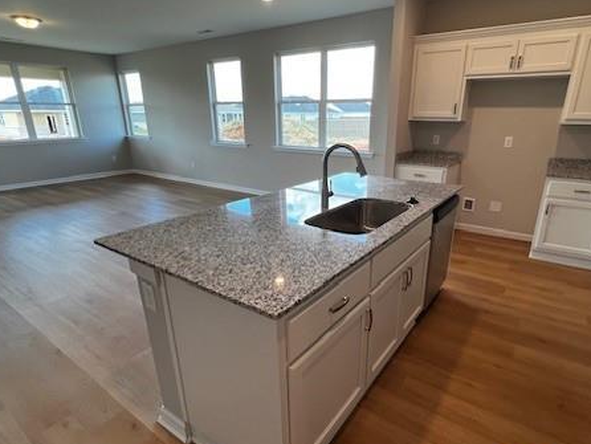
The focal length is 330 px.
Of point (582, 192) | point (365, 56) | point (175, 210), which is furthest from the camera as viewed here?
point (175, 210)

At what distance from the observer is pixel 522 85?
335 cm

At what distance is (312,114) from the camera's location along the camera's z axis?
510 cm

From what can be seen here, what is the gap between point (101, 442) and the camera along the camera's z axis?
159cm

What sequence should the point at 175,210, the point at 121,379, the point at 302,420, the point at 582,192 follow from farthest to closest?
the point at 175,210 → the point at 582,192 → the point at 121,379 → the point at 302,420

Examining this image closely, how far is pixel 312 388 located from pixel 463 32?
3.68 metres

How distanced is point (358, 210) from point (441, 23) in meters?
2.93

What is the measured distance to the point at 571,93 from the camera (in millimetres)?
2882

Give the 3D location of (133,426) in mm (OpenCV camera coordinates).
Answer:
(-775, 993, 1662)

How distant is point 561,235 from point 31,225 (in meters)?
6.28

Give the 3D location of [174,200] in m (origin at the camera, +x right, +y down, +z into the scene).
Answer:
(-2.02, -0.35, 5.89)

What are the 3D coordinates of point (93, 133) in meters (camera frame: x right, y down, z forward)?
(-4.40, -1.95, 7.84)

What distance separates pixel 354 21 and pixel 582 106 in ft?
9.29

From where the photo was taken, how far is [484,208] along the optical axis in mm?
3876

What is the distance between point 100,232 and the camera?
444 cm

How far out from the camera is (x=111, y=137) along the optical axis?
8130 mm

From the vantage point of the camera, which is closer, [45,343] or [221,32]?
[45,343]

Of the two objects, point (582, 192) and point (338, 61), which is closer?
point (582, 192)

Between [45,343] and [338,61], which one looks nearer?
[45,343]

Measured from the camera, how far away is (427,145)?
13.4 ft

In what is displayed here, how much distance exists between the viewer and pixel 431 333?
2.20m

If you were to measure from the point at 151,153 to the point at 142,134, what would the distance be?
54cm

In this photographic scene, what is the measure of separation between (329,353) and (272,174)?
479 centimetres
